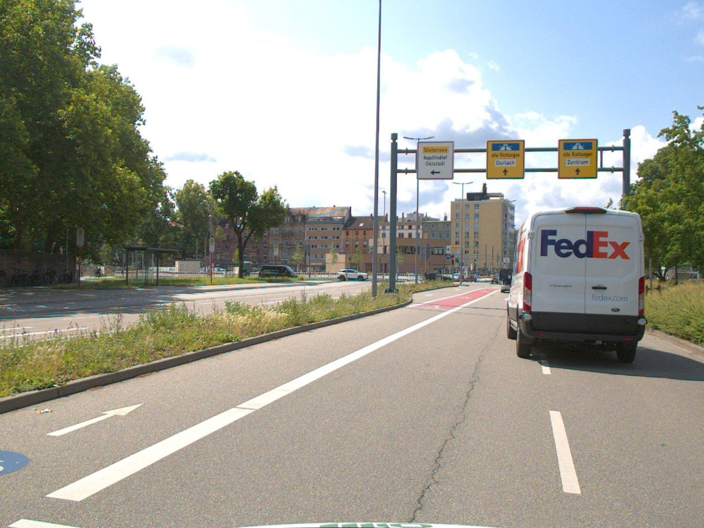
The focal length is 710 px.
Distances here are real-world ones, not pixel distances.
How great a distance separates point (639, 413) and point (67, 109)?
31.7 metres

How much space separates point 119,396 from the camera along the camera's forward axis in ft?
24.7

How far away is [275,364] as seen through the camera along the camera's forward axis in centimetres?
1035

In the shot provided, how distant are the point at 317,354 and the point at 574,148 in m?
24.9

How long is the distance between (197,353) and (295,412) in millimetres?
3761

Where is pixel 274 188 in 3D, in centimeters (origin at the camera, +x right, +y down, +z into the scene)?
(-824, -766, 7576)

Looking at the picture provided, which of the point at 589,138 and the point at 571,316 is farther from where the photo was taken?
the point at 589,138

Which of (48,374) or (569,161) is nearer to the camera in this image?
(48,374)

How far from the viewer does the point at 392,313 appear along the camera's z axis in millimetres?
22963

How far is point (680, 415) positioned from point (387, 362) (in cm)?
443

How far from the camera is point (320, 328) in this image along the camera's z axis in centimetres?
1621

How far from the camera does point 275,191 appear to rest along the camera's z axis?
7588 cm

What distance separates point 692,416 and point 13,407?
691cm

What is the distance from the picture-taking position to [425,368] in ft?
34.7

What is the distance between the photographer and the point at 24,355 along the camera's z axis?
8.55 m

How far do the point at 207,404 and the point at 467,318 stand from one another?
1553 cm

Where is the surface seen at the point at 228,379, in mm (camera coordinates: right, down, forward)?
(-1552, 1374, 8895)

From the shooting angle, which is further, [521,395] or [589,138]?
[589,138]

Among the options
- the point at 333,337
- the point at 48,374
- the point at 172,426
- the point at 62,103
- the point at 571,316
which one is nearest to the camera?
the point at 172,426

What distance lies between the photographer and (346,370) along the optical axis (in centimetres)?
1002

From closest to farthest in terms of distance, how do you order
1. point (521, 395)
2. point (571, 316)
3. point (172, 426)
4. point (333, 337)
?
point (172, 426) < point (521, 395) < point (571, 316) < point (333, 337)

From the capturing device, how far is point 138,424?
20.9 feet

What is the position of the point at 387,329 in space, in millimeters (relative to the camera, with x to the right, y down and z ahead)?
(839, 1476, 16846)
